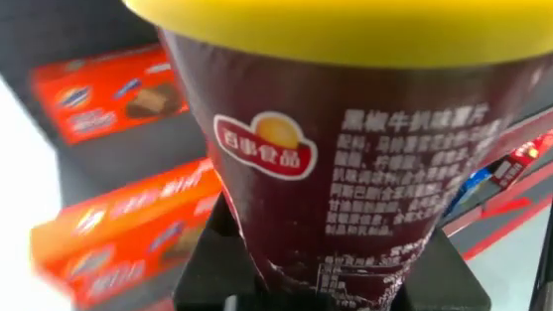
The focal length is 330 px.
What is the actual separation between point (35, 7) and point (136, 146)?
0.182 meters

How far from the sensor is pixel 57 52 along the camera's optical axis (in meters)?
0.363

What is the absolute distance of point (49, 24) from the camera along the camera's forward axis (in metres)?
0.343

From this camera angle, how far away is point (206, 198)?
27.8 cm

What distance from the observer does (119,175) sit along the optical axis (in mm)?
422

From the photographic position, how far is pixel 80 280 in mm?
261

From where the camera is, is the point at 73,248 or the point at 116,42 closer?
the point at 73,248

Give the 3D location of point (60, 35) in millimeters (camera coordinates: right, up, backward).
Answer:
(-228, 127, -355)

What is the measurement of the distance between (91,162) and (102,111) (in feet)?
0.241

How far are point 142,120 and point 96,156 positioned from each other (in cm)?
7.5

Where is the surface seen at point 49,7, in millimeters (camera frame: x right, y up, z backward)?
(-226, 147, -334)

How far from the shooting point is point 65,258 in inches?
9.42

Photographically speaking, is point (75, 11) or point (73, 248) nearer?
point (73, 248)

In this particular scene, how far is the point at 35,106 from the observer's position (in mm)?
383

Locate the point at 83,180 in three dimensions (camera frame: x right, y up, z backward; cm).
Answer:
(-23.8, -3.1, -41.5)

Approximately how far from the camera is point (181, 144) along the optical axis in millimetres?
452

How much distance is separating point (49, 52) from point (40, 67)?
0.065ft

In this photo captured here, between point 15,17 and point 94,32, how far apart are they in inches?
2.67

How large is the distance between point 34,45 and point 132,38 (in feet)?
0.316

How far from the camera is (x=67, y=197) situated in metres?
0.402
